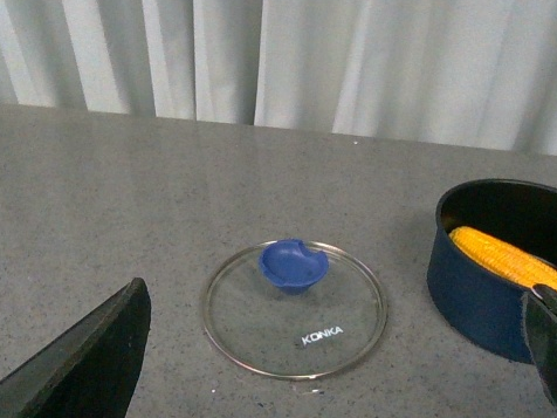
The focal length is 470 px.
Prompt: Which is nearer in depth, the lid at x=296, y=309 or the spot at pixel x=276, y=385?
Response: Between the lid at x=296, y=309 and the spot at pixel x=276, y=385, the lens is nearest to the spot at pixel x=276, y=385.

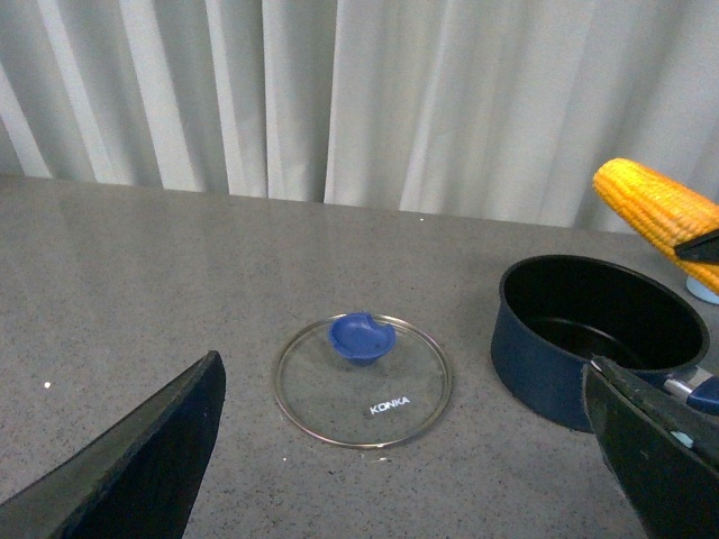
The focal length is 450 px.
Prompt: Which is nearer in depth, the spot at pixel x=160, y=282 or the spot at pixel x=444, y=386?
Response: Between the spot at pixel x=160, y=282 and the spot at pixel x=444, y=386, the lens is nearest to the spot at pixel x=444, y=386.

